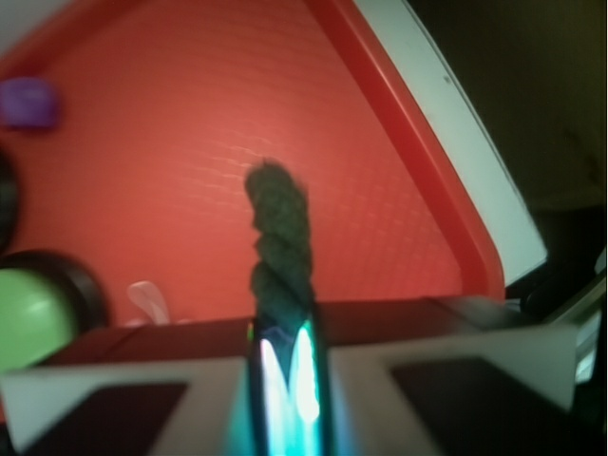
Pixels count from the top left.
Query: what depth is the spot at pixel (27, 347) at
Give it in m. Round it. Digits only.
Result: 0.16
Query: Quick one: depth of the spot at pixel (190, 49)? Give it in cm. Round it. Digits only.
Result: 19
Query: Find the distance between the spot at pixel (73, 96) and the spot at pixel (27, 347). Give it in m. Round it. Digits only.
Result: 0.15
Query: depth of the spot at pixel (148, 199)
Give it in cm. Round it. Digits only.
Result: 19
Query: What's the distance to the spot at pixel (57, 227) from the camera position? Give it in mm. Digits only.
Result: 189
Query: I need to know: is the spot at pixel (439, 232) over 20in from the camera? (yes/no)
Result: no
